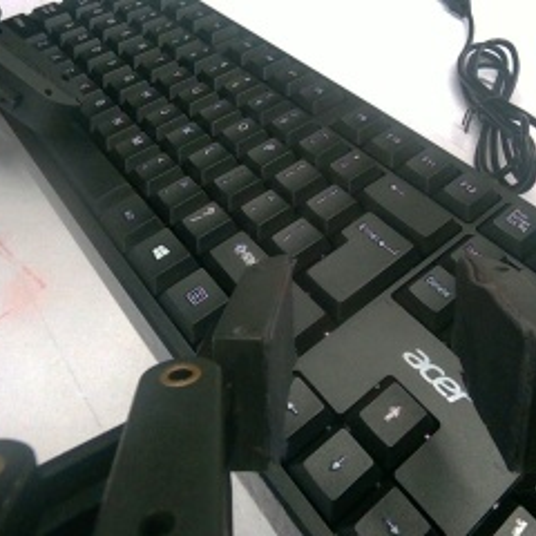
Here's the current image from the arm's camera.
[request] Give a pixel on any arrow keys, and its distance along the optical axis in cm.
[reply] (x=351, y=441), 12.4 centimeters
